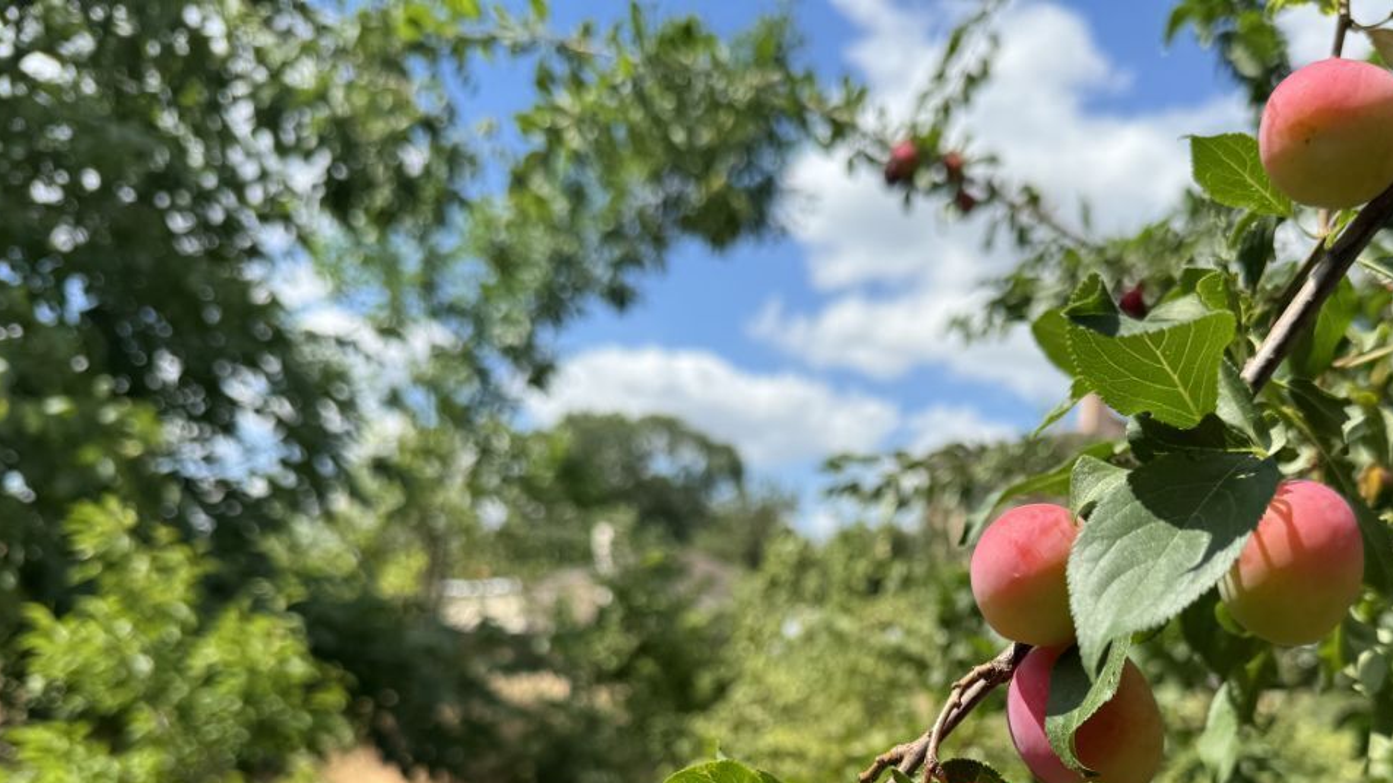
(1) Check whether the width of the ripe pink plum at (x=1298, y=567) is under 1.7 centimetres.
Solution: No.
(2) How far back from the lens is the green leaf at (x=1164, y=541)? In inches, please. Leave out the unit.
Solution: 12.1
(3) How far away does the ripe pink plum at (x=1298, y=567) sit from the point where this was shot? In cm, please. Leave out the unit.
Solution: 33.6
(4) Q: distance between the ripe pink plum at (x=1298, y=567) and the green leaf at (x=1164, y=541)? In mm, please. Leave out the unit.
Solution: 48
